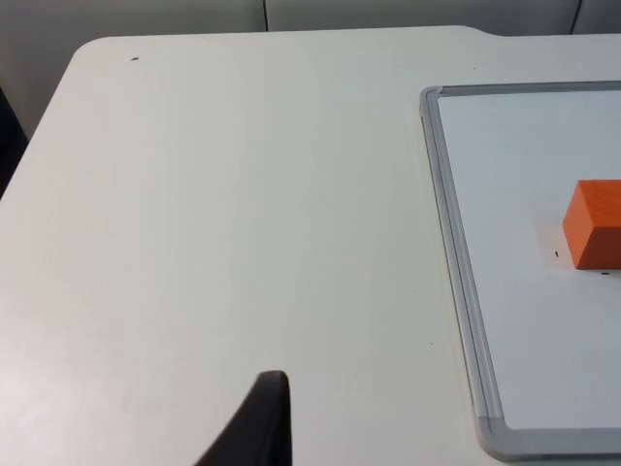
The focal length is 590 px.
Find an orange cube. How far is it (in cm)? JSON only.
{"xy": [597, 224], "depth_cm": 43.2}
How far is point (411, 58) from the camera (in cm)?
69.5
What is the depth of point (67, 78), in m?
0.69
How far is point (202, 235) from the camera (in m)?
0.52
